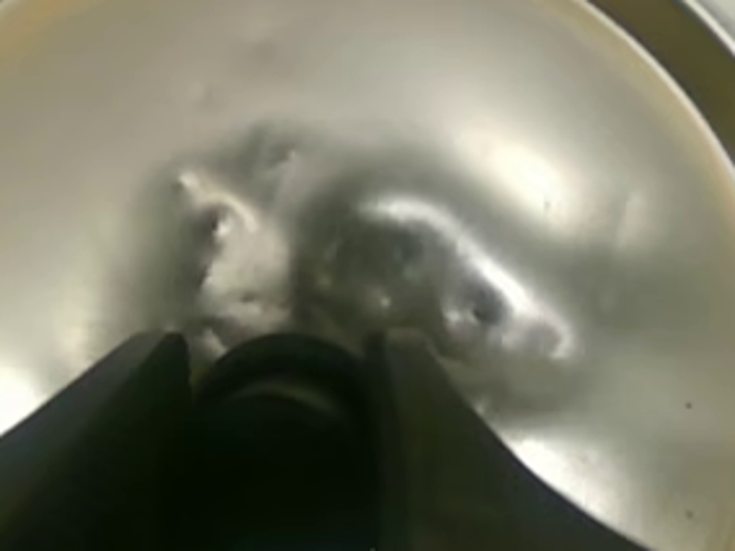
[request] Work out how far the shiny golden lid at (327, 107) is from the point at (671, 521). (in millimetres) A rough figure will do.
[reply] Somewhere around 75 mm.
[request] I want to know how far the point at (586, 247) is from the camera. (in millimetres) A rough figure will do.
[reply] Roughly 140 mm from the viewpoint.
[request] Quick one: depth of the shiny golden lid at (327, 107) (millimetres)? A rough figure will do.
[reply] Its depth is about 137 mm.
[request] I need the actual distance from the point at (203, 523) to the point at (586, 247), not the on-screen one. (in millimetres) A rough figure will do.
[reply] Roughly 62 mm in a straight line.
